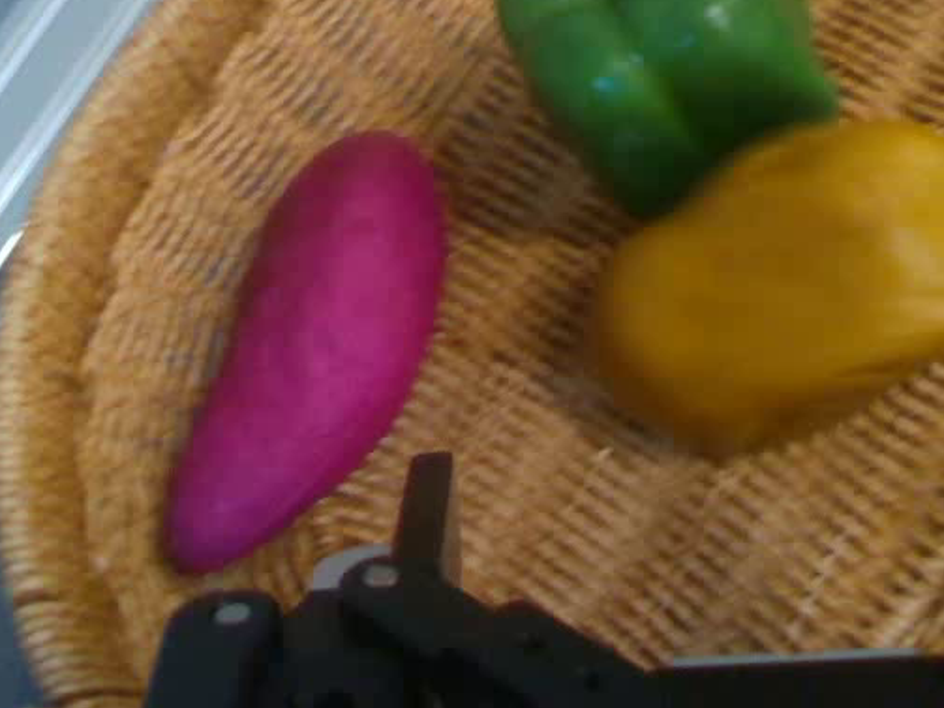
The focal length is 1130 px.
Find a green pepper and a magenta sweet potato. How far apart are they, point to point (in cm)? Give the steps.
Green pepper: pixel (661, 15), depth ≈ 23.3 cm
Magenta sweet potato: pixel (316, 346), depth ≈ 25.0 cm
Offset across the image ≈ 10.1 cm
Depth offset = 25.0 − 23.3 = 1.7 cm
Distance = √(offset across the image² + depth offset²) = √(10.1² + 1.7²) = 10.2 cm
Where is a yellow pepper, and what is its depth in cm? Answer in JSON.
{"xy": [804, 278], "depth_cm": 23.2}
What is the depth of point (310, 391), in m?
0.248
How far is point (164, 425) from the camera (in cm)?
27.0
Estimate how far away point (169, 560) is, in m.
0.255
